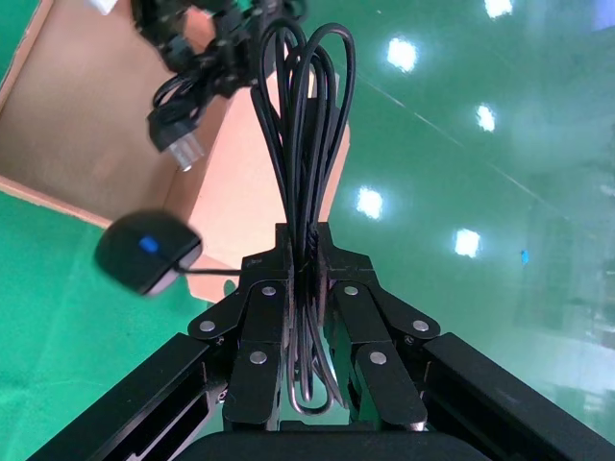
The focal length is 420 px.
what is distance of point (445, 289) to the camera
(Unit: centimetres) 78.4cm
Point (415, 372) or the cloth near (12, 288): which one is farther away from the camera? The cloth near (12, 288)
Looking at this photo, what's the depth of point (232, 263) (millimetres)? 470mm
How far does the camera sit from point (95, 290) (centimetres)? 39.8cm
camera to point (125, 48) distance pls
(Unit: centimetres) 41.1cm
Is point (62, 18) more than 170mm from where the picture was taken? Yep
